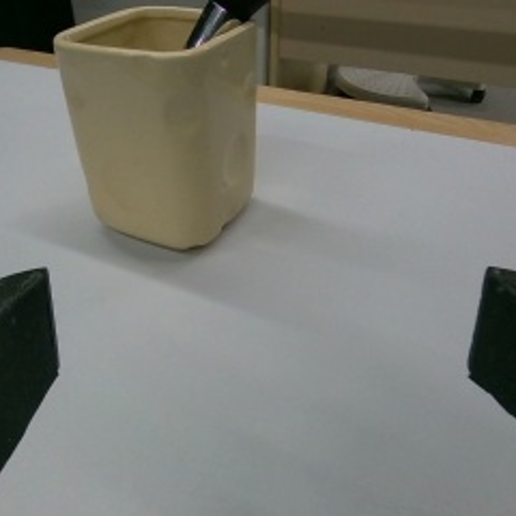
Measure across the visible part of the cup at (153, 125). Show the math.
Physical span ≈ 9.6 cm
Endpoints: (72, 125), (254, 125)
Span in the image = 254 - 72 = 182 px
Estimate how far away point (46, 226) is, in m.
0.291
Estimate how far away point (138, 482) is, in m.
0.166
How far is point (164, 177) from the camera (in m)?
0.227
